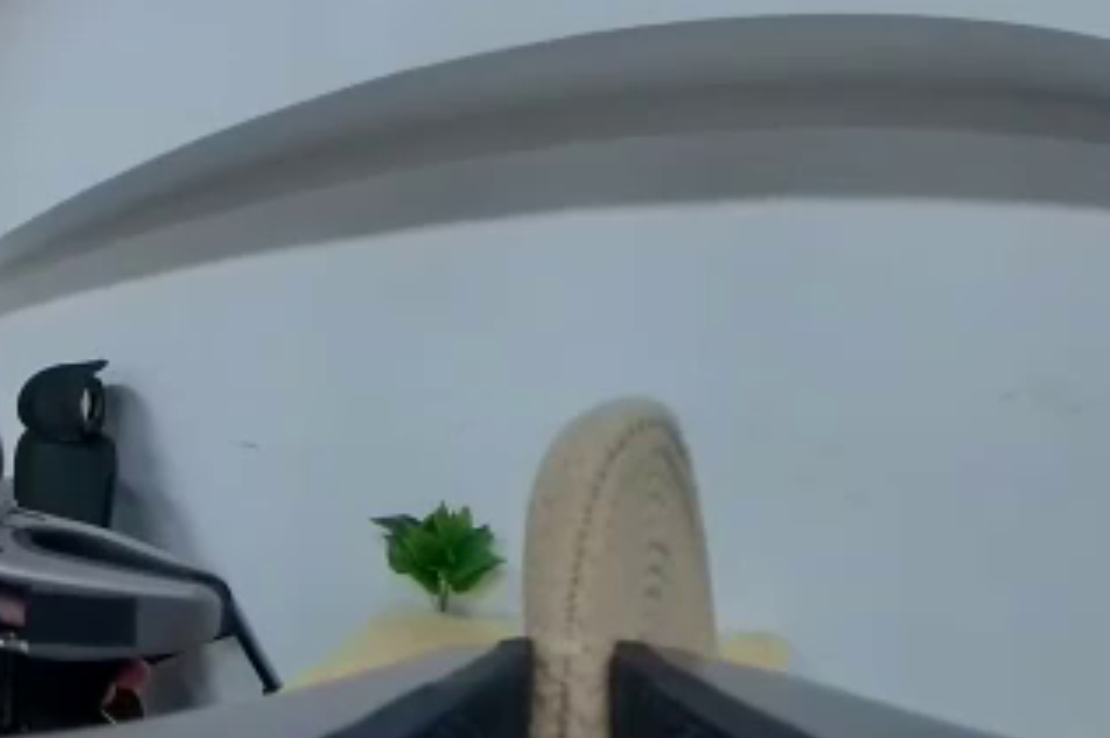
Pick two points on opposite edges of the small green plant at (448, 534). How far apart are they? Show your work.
Physical size ~ 14.2 cm
Edge pixels: (405, 578), (472, 511)
Apparent size = sqrt((472 - 405)**2 + (578 - 511)**2) = 95 px
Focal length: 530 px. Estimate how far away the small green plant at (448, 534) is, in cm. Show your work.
Distance from the camera = focal length * physical size / apparent size = 530 * 14.2 / 95 = 79.2 cm
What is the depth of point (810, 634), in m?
0.659
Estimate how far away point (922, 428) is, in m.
0.611
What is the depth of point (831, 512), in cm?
64.6
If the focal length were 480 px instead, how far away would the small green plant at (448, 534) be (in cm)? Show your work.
Distance from the camera = focal length * physical size / apparent size = 480 * 14.2 / 95 = 71.7 cm
